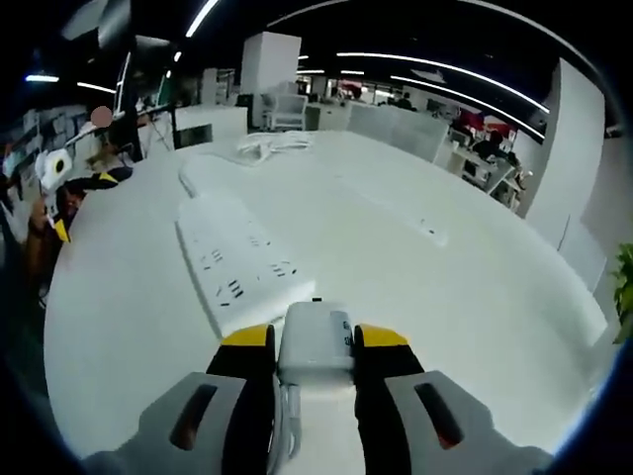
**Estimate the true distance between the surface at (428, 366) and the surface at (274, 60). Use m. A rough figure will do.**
My estimate is 4.76 m.

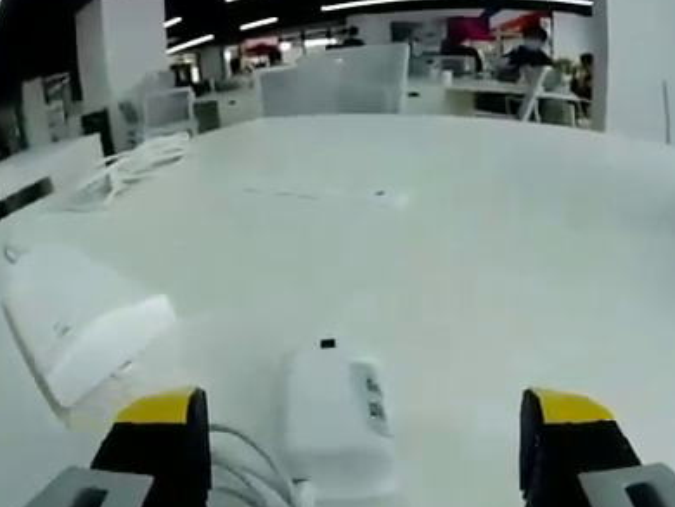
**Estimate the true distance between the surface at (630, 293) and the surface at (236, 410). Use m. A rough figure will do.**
My estimate is 0.24 m.

